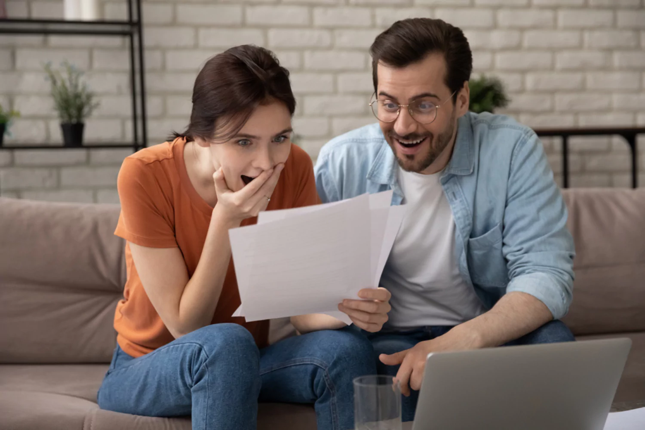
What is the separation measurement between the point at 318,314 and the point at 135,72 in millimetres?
1783

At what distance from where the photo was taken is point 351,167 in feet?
5.54

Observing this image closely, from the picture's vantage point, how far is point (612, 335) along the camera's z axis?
78.2 inches

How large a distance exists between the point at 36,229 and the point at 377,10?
5.98ft

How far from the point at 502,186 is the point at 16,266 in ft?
4.08

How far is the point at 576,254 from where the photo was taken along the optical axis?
6.53 feet

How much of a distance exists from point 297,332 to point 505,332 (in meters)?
0.60

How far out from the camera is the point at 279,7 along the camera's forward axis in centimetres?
289

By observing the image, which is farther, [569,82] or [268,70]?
[569,82]

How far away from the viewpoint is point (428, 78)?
5.05ft

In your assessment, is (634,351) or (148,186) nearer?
(148,186)

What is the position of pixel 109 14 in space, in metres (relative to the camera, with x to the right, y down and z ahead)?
(-0.88, -0.83, 2.78)

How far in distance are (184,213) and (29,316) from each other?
0.64 m

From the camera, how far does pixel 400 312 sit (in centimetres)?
164

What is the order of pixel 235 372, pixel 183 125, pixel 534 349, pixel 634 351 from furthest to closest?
pixel 183 125
pixel 634 351
pixel 235 372
pixel 534 349

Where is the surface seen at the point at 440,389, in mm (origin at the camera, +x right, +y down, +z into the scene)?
(158, 234, 903)

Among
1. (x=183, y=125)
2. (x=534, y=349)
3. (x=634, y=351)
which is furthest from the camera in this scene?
(x=183, y=125)

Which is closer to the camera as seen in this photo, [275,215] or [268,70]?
[275,215]

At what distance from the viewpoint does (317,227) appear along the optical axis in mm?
1038

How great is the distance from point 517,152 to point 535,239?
218mm

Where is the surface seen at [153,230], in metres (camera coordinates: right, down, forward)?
(-0.34, 0.03, 1.35)

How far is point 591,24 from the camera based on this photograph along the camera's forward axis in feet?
10.3

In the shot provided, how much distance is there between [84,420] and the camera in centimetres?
137
